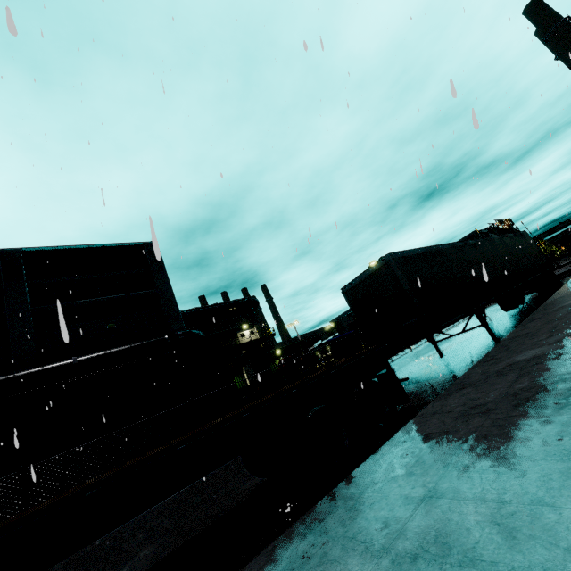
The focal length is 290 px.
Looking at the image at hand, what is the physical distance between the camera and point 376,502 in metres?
2.57

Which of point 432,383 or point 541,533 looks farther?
point 432,383

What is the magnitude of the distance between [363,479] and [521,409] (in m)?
1.84

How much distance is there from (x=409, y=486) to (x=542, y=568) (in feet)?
4.25

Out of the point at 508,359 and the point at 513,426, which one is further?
the point at 508,359

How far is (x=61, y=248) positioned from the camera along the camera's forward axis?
1886 cm

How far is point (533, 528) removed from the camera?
160 cm

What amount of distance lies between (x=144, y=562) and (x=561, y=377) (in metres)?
7.00

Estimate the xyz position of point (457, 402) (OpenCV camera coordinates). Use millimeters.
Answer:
(2505, 1711, 4164)

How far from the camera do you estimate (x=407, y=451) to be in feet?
10.9

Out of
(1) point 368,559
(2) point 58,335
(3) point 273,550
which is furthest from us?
(2) point 58,335

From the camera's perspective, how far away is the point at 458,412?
12.4ft

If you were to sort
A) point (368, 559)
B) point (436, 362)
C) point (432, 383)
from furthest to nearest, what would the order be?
point (436, 362)
point (432, 383)
point (368, 559)

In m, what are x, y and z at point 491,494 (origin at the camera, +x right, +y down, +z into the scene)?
(1.45, 1.47, 2.01)

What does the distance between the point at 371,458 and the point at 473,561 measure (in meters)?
2.15

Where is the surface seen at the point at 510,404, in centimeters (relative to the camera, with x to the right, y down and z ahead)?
(260, 137, 329)

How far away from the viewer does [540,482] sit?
6.28 feet

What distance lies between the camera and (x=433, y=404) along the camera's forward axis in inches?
181

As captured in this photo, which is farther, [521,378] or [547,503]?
[521,378]

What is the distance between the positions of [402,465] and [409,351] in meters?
15.1

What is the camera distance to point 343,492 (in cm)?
304

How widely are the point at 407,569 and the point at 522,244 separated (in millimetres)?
20299

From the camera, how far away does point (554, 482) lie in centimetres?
186
